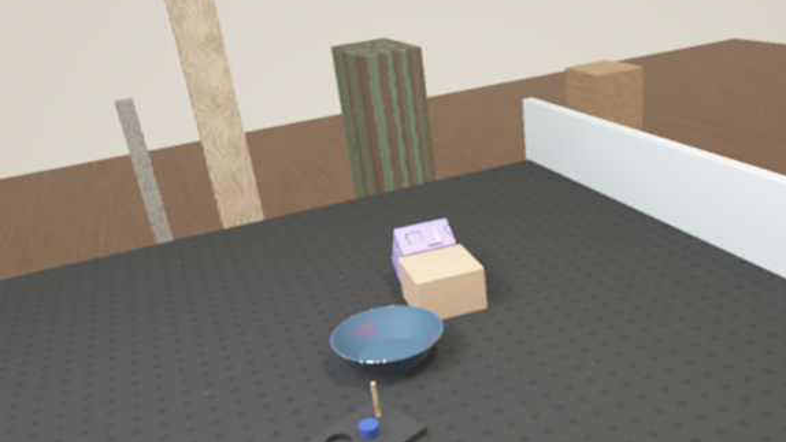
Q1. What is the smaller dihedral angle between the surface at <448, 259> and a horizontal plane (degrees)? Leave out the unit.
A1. 0

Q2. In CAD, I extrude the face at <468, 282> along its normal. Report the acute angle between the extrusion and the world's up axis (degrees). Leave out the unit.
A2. 90

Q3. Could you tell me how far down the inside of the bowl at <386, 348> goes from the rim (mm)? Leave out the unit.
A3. 31

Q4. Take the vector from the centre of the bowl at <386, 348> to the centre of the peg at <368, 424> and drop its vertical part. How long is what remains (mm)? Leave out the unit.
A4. 155

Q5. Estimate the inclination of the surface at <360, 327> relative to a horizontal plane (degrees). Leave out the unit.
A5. 52

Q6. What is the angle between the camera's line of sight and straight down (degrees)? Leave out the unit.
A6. 70

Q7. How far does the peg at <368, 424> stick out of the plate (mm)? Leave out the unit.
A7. 12

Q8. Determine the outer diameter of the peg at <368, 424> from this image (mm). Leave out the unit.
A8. 19

